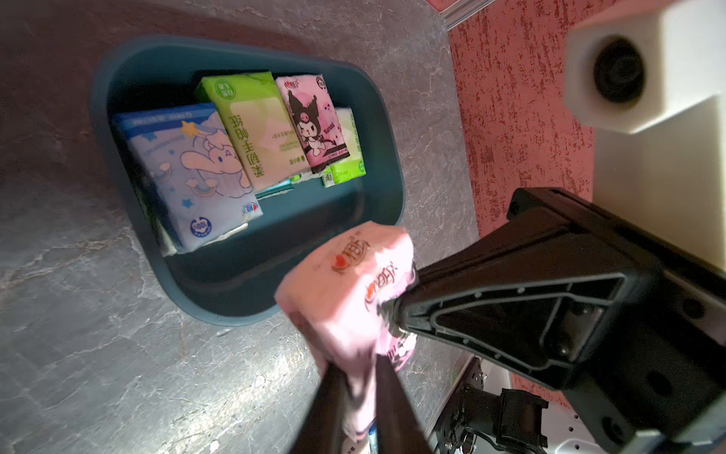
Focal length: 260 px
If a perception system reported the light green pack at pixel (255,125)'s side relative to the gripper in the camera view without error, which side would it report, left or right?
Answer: left
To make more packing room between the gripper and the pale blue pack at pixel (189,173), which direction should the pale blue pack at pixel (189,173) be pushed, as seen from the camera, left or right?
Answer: left
